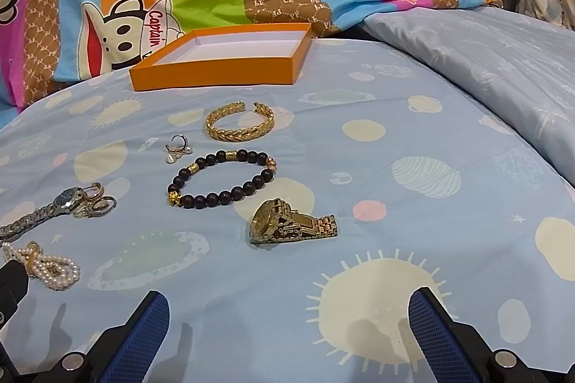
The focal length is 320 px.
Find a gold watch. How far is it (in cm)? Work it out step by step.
Pixel: (275, 223)
Edges: (251, 223), (333, 215)
Span in pixels = sqrt((333 - 251)^2 + (223 - 215)^2) = 82 px
Actual span ≈ 4.5 cm
Distance = focal length * actual span / span in pixels = 320 * 4.5 / 82 = 17.6 cm
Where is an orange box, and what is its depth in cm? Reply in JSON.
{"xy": [237, 45], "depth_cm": 45.7}
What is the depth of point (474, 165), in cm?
20.9
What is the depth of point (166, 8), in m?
0.474
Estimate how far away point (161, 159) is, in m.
0.235
